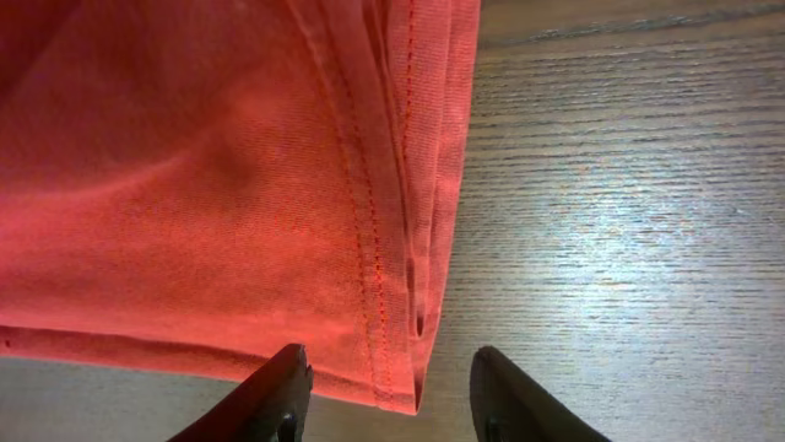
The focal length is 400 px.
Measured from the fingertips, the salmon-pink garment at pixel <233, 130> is 0.071 m away.
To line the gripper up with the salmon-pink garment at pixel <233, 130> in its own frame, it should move 0.040 m to the left and 0.049 m up.
